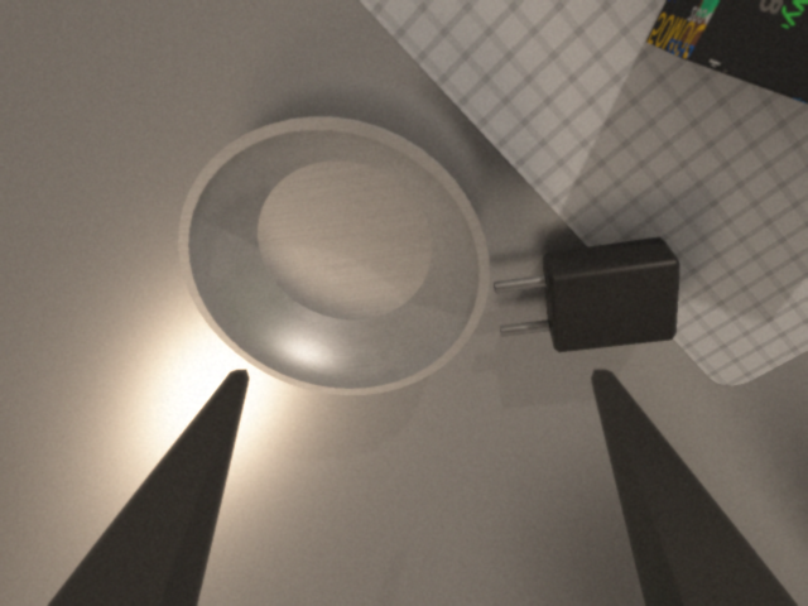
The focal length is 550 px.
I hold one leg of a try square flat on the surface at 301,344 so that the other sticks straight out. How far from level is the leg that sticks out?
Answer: 40°
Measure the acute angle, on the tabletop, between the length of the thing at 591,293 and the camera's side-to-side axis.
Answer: 12°
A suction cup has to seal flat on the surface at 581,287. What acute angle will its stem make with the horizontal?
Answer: 87°
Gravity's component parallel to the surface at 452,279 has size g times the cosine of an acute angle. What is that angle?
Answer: 43°
